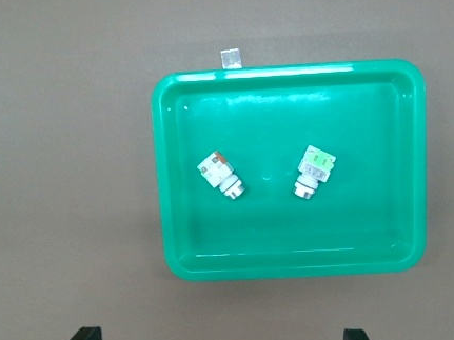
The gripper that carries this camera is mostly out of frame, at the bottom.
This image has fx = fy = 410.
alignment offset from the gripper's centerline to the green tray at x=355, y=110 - right 14 cm, up 12 cm
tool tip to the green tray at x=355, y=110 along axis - 37 cm
